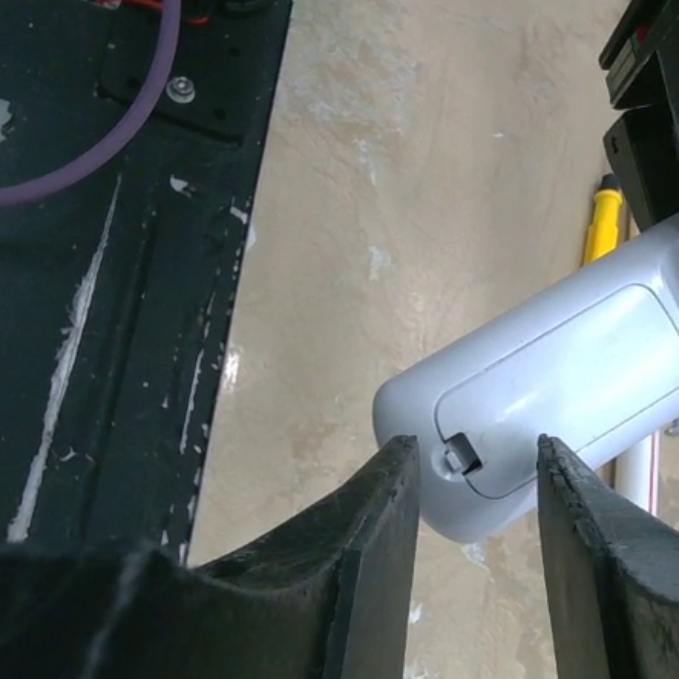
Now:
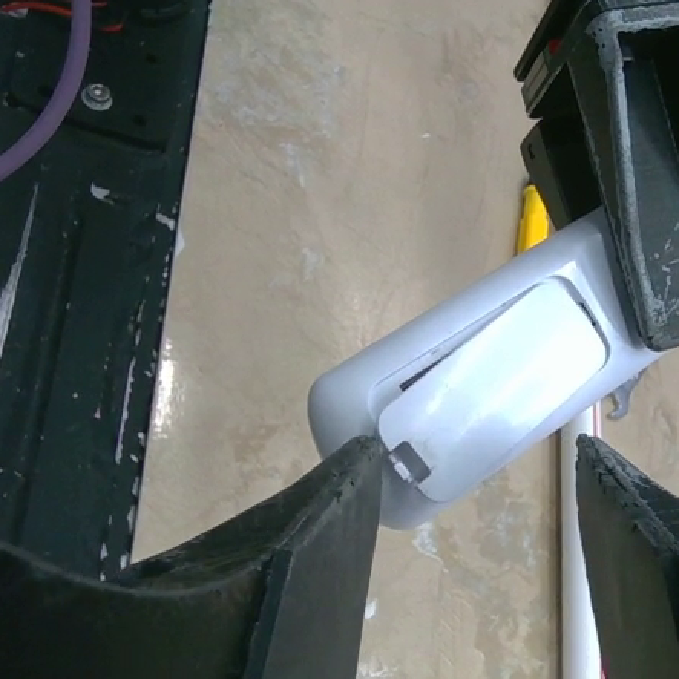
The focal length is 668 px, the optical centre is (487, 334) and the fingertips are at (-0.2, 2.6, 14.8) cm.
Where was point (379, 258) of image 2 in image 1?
[445, 259]
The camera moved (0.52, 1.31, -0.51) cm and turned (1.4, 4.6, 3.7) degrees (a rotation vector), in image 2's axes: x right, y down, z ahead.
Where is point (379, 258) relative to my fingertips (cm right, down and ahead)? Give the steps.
Same point in image 1: (445, 259)
Lens distortion: small
With the camera's turn undone = (445, 259) rotated by (-1.4, -4.6, -3.7) degrees = (387, 280)
Disparity in y = 280 − 258 = 22 px
Pixels from centre = 280 − 334 = -54 px
Depth = (focal length × move down − pixels from centre × move ahead) ÷ disparity = (668 × 1.31 − (-54) × (-0.51)) ÷ 22 = (875.08 − 27.54) ÷ 22 = 847.54 ÷ 22 = 38.5 cm
Right of the camera = (x − centre x) × depth ÷ focal length = (379 − 487) × 38.5 ÷ 668 = -6.2 cm
Down from the camera = (y − centre y) × depth ÷ focal length = (258 − 334) × 38.5 ÷ 668 = -4.4 cm
Offset = (right, down, depth) − fingertips = (-6.2, -4.4, 38.5) − (-0.2, 2.6, 14.8) = (-6.0, -7.0, 23.7) cm
Between the fingers? no
